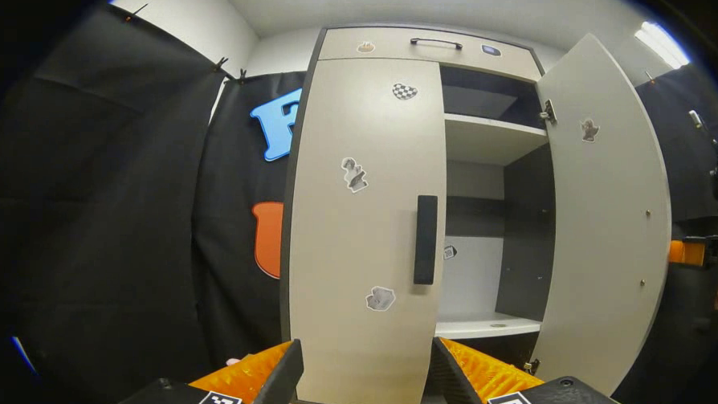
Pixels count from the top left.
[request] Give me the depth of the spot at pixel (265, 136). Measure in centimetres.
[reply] approximately 91.3 cm
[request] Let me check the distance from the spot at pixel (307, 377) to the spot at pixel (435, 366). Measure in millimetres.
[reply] approximately 367 mm
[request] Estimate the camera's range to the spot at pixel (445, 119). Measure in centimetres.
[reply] approximately 41.9 cm
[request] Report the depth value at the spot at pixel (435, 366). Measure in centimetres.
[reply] approximately 12.1 cm
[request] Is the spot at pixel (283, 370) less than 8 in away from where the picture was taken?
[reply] yes
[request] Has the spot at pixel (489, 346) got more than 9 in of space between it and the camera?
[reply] yes
